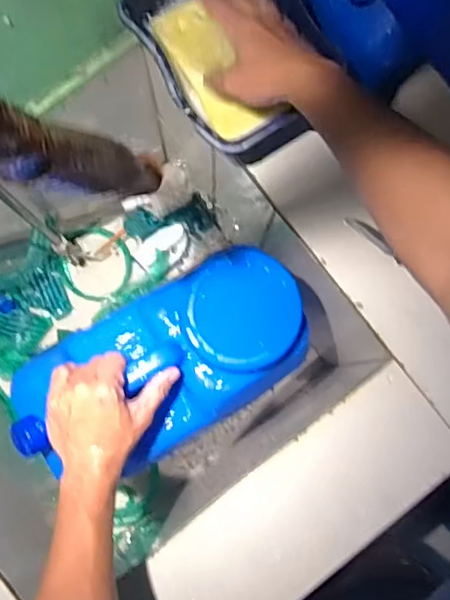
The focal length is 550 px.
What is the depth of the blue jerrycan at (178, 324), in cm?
58.5
